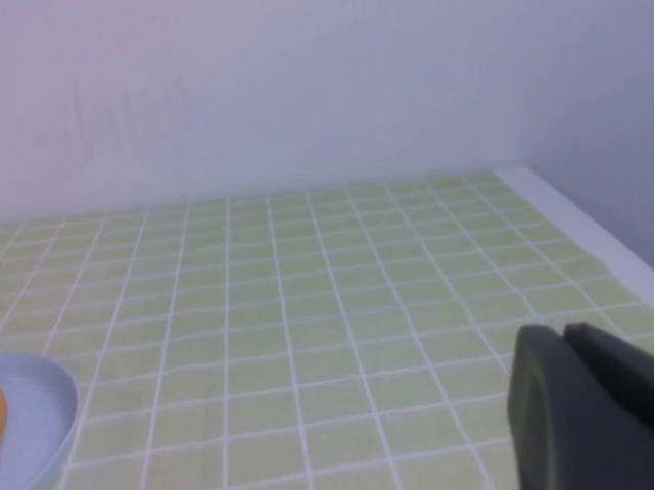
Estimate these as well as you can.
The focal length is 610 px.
Question: What's the depth of the spot at pixel (402,23) in this frame? In millimeters, please.
Answer: 654

Question: What's the depth of the spot at pixel (29,258) in this frame? In millimeters, please.
Answer: 614

Question: What's the depth of the spot at pixel (515,125) in this frame? In millimeters, please.
Answer: 723

Question: What's the depth of the spot at pixel (323,146) in this frame? In millimeters, please.
Answer: 706

Question: What's the depth of the spot at pixel (152,174) in this frame? In millimeters, please.
Answer: 698

Question: What's the depth of the spot at pixel (418,415) in this frame? In millimeters, please.
Answer: 386

